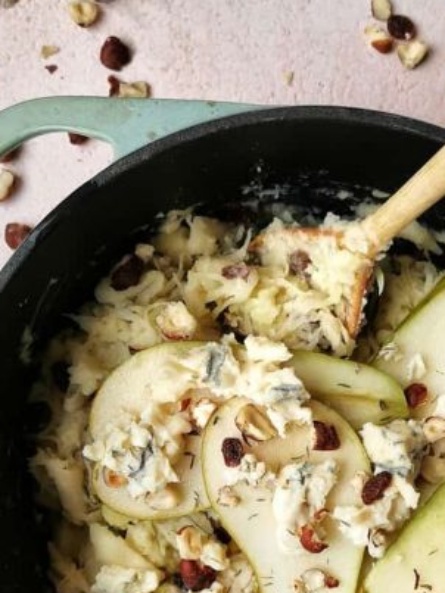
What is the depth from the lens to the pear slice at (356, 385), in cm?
40.9
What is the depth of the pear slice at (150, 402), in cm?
40.9
